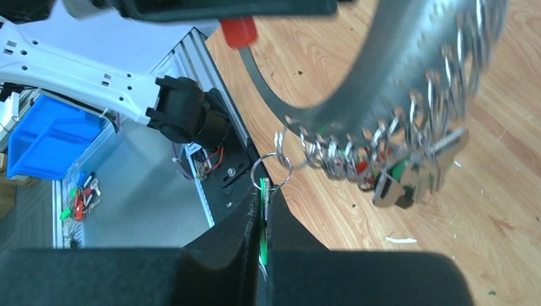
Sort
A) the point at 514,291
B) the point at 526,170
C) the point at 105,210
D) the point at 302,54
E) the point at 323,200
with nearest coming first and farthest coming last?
the point at 514,291, the point at 526,170, the point at 323,200, the point at 302,54, the point at 105,210

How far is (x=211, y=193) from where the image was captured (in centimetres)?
55.9

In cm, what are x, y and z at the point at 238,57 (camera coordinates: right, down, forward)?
(-6.1, -18.4, 63.3)

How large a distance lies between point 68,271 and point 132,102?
0.45 metres

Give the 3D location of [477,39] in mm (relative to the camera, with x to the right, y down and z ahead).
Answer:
(46, -26, 72)

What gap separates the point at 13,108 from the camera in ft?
3.90

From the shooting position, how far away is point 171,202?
0.61 m

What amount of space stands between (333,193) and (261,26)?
36.4 cm

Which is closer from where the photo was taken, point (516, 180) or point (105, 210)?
point (516, 180)

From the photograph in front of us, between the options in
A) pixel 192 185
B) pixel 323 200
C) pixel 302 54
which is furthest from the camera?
pixel 192 185

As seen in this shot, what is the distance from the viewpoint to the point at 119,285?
0.104 feet

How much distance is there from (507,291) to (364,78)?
0.32 m

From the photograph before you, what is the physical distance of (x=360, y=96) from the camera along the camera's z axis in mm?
101

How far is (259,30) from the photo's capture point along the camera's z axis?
0.62 meters

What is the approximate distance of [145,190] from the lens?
670 mm

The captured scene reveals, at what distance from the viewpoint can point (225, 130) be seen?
1.842 feet

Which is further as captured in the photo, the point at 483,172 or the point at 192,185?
the point at 192,185

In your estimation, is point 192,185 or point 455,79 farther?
point 192,185

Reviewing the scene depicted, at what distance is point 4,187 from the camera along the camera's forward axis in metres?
3.10

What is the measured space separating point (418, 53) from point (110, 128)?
862 mm

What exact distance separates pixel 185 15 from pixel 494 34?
94 mm

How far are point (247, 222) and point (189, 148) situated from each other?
1.806 ft

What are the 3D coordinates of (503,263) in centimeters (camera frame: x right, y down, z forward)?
(22.6, 10.7, 31.2)
